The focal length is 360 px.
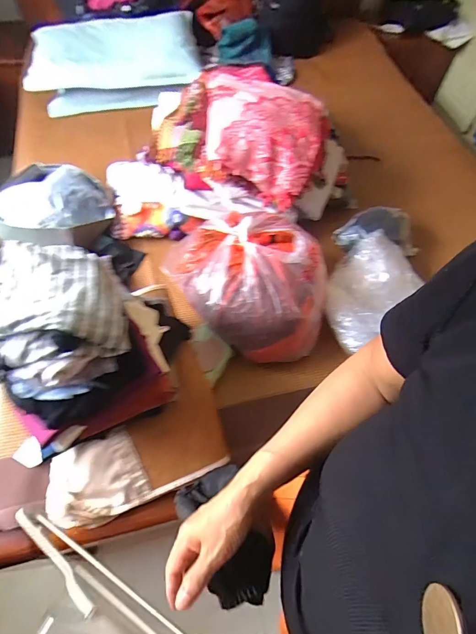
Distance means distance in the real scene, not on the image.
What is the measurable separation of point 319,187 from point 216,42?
4.600 feet

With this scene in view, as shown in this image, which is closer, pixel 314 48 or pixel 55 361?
pixel 55 361

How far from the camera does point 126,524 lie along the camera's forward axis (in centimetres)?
78.4

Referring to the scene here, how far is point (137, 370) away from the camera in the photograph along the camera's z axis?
600 millimetres

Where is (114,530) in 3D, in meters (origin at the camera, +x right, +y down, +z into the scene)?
(-0.268, 0.463, 0.784)

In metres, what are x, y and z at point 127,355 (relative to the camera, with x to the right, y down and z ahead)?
(-0.176, 0.061, 0.579)

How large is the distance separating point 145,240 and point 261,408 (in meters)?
0.672

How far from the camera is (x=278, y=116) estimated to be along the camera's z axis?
3.309 ft

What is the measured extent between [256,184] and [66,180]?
0.575m

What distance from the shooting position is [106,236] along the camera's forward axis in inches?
46.57

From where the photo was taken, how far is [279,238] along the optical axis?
0.903m

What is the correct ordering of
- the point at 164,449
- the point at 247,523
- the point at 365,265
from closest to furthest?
1. the point at 247,523
2. the point at 164,449
3. the point at 365,265

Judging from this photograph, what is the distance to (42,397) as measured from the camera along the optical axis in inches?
22.56

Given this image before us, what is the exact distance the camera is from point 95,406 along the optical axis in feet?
1.968

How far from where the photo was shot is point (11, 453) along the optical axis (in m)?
0.793

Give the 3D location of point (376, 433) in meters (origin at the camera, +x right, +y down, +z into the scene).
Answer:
(0.099, 0.084, 0.260)

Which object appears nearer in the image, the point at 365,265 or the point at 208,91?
the point at 365,265

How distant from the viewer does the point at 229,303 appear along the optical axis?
86.7cm

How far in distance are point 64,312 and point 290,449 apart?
37.1 cm

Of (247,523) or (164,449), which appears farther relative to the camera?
(164,449)

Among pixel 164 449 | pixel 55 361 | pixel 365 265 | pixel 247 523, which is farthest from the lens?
pixel 365 265

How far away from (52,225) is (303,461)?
3.320 ft

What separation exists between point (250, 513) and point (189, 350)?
522mm
